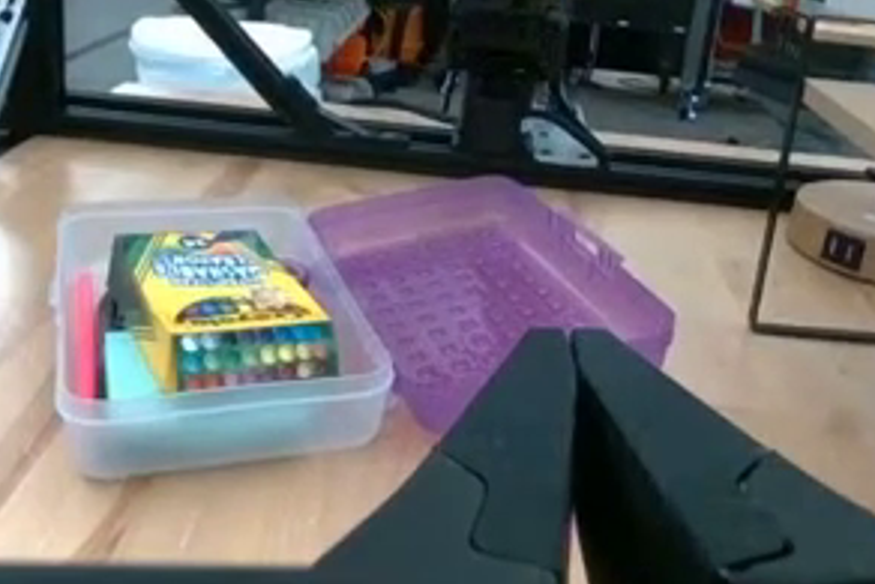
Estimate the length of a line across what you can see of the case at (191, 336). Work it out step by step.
Actual size: about 13.4 cm
Edge pixels: (54, 346), (371, 325)
Size in the image = sqrt((371 - 54)^2 + (346 - 325)^2) = 318 px
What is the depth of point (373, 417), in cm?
39.2
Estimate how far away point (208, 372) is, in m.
0.385
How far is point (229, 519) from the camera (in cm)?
35.2
